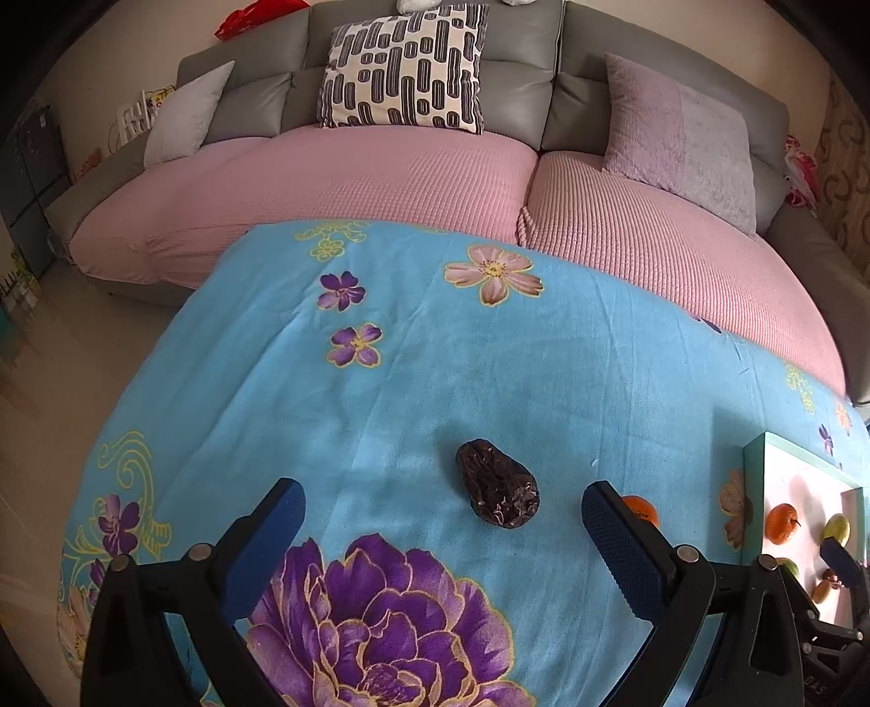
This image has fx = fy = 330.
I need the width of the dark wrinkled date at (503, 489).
About 35 millimetres.
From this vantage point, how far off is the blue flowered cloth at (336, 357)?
About 233 millimetres.
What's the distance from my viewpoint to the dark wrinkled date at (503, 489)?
About 166 millimetres.
